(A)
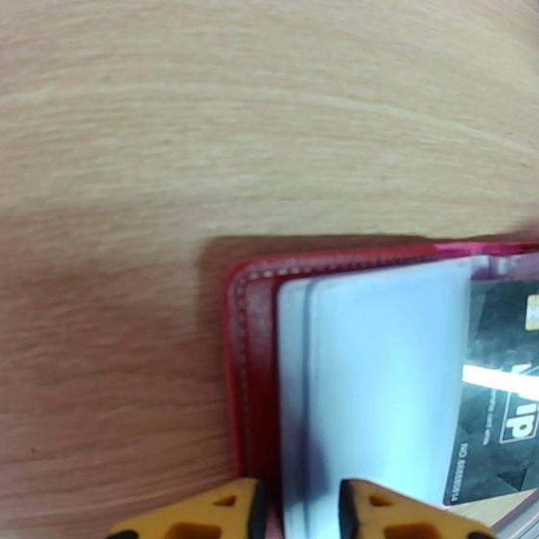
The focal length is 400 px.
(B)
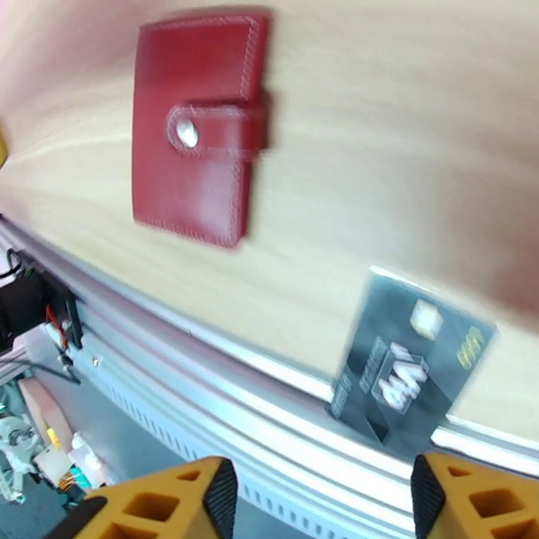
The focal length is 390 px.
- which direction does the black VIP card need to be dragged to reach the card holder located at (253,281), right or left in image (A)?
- left
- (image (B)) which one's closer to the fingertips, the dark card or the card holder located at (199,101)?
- the dark card
